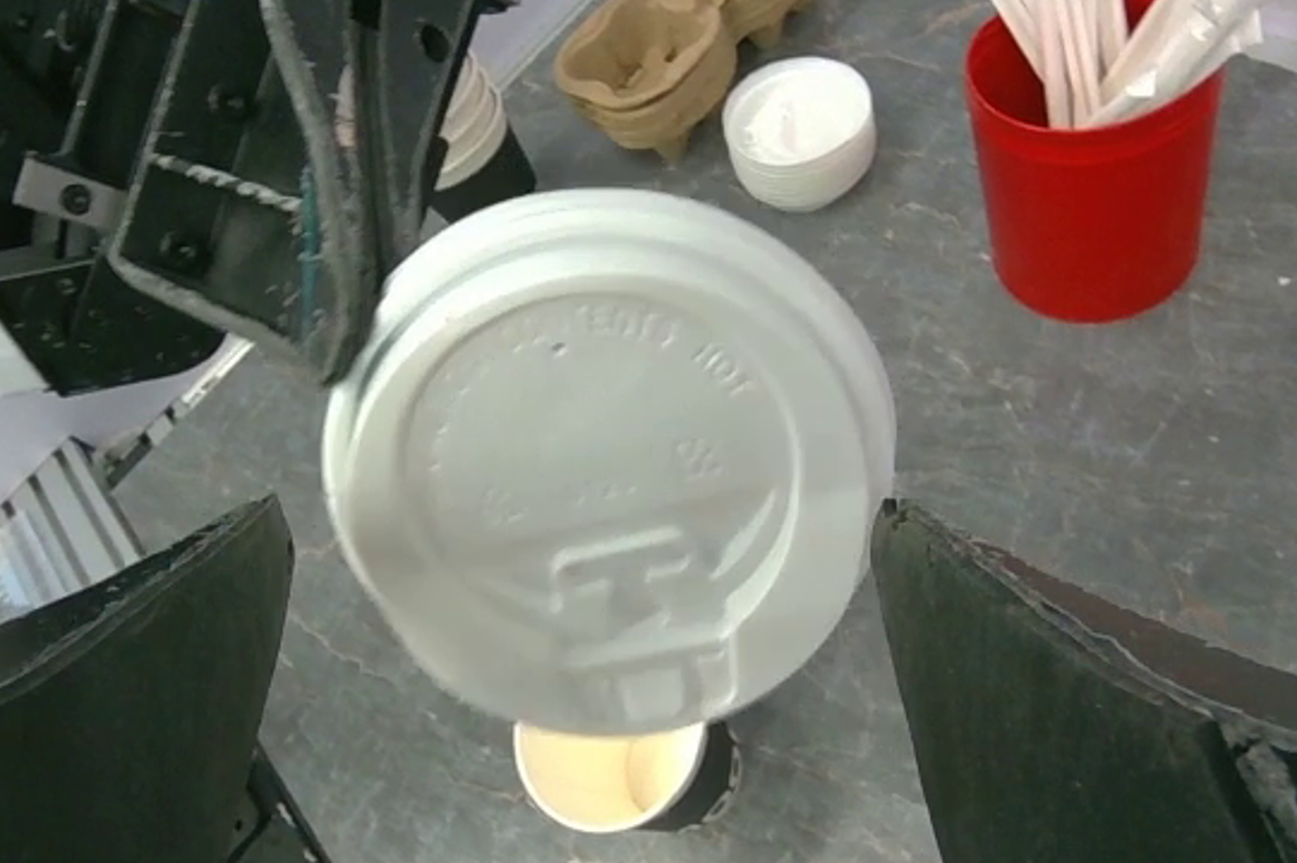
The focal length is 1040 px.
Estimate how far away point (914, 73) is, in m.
0.689
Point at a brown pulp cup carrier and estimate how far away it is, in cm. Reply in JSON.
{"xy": [648, 58], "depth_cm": 74.0}
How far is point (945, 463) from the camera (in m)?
0.555
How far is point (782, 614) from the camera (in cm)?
15.8
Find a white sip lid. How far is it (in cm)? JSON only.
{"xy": [605, 454], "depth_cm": 15.0}
